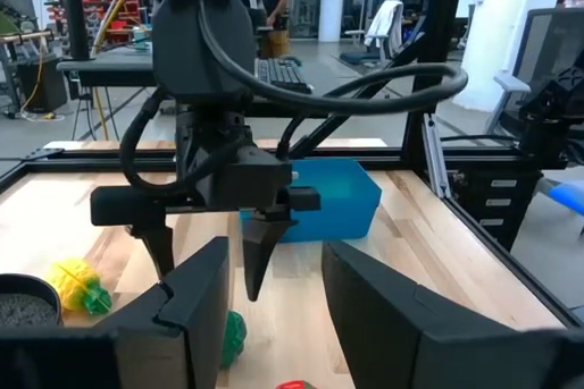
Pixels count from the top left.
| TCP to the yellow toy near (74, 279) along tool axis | 26.3 cm |
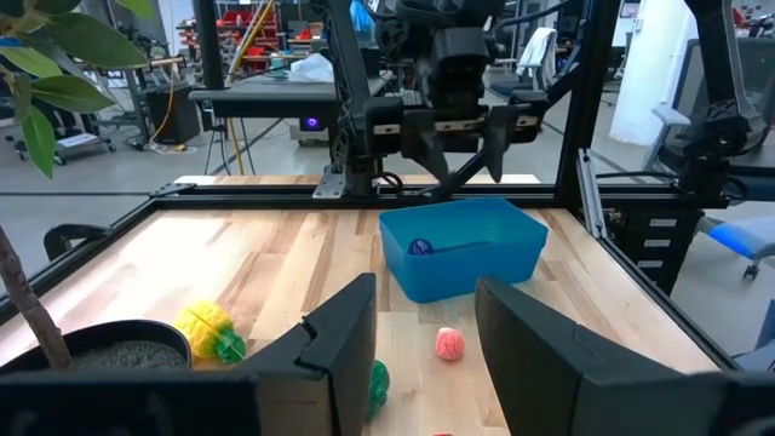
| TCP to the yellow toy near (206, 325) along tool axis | 25.8 cm |
